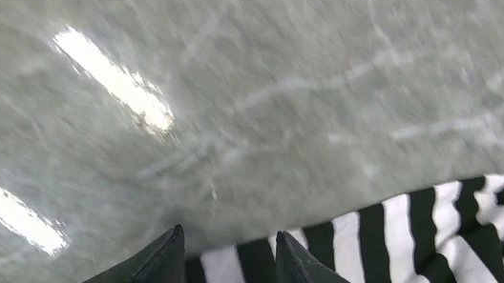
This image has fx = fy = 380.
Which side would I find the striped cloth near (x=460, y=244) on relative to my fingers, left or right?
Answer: right
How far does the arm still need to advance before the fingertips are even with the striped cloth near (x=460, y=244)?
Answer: 2.0 inches
